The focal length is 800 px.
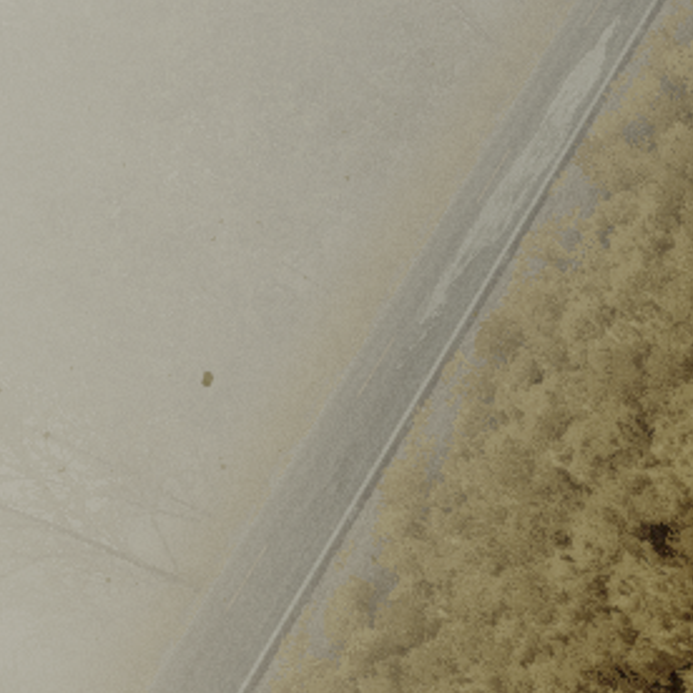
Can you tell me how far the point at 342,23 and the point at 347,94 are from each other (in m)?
2.75

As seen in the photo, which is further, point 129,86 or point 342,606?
point 129,86

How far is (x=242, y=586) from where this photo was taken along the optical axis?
16638mm

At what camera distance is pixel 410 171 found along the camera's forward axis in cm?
3283

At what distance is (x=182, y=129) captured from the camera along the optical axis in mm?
33332

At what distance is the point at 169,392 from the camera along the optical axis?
33686mm

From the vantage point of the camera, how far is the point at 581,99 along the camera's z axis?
14811 mm

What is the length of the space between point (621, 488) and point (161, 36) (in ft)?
100

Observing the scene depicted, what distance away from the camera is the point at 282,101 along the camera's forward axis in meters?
30.7

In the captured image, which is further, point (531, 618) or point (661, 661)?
point (531, 618)

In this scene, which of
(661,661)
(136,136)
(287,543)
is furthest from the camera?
(136,136)

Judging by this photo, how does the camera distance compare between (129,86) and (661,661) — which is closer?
(661,661)

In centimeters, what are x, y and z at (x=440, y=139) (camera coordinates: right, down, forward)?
(365, -772, 2984)

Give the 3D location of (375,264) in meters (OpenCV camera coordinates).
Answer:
(1.00, -2.42, 24.06)

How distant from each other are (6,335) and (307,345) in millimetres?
12692

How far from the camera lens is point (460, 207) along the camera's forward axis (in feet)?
62.2

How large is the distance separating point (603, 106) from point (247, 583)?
11.3m

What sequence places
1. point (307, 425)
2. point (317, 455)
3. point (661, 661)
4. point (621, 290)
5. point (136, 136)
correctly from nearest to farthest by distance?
point (661, 661), point (621, 290), point (317, 455), point (307, 425), point (136, 136)

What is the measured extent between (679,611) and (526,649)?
5.84ft

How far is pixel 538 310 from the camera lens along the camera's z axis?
10052 millimetres

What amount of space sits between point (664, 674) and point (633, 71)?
36.7ft
